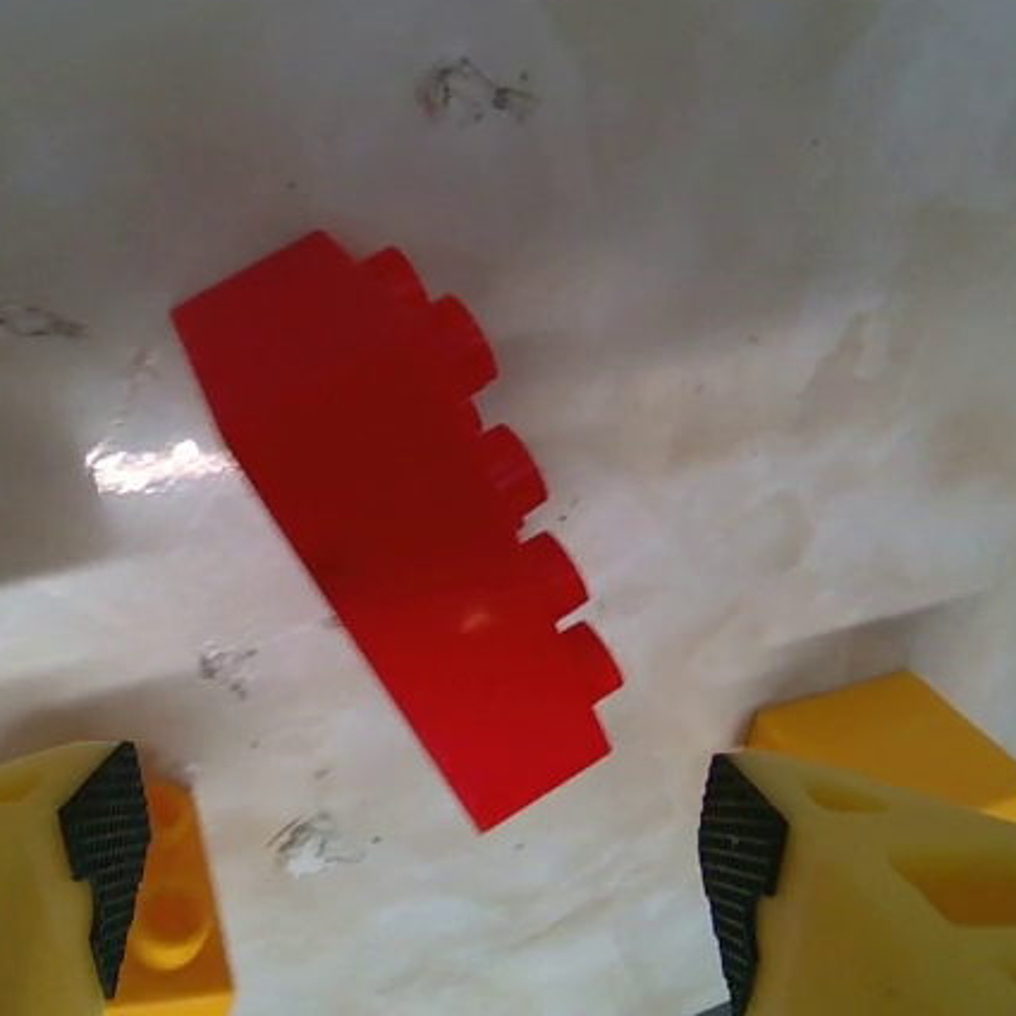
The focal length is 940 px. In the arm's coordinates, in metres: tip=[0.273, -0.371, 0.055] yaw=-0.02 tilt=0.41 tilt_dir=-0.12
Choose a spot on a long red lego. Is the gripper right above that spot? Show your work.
Long red lego: at (400, 524)
Where the gripper would land: (401, 749)
Gap right in the image ≈ -0.001 m
Gap up in the image ≈ 0.028 m
Image right, in the arm's axes = (cos(yaw), sin(yaw)) = (cos(-0.02), sin(-0.02)) = (1.000, -0.020)
Image up, in the arm's axes = (-sin(yaw), cos(yaw)) = (0.020, 1.000)
Move = gap right * image right + gap up * image up = -0.001 * (1.000, -0.020) + 0.028 * (0.020, 1.000) = (0.000, 0.028) m
Target = tip + move = (0.273, -0.371) + (0.000, 0.028) = (0.273, -0.343) m
Length of the move = sqrt(0.000^2 + 0.028^2) = 0.028 m
Lined up (within 0.02 m)? 0.028 >= 0.02, so no
